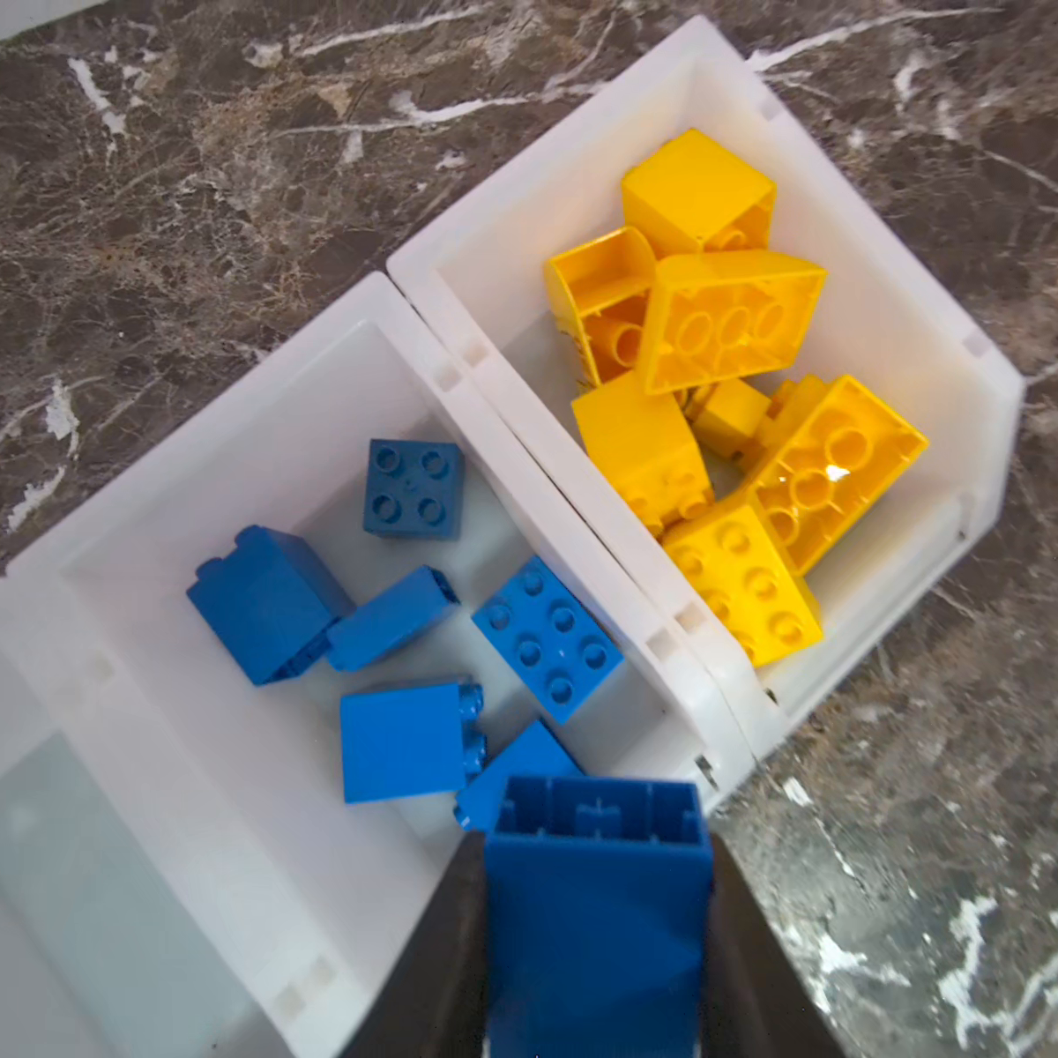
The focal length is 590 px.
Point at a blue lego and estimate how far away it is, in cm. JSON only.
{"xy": [267, 597], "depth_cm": 19.4}
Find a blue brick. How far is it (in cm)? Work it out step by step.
Pixel: (537, 626)
Endpoints: (502, 587), (592, 691)
Span in the image = sqrt((592 - 502)^2 + (691 - 587)^2) = 138 px
Actual span ≈ 4.7 cm
Distance = focal length * actual span / span in the image = 590 * 4.7 / 138 = 20.1 cm
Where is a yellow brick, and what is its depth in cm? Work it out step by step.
Pixel: (726, 548)
Endpoints: (704, 514), (788, 654)
Span in the image = sqrt((788 - 704)^2 + (654 - 514)^2) = 163 px
Actual span ≈ 4.9 cm
Distance = focal length * actual span / span in the image = 590 * 4.9 / 163 = 17.7 cm
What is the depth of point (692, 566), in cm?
18.5
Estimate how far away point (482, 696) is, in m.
0.215
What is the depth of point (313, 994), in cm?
14.1
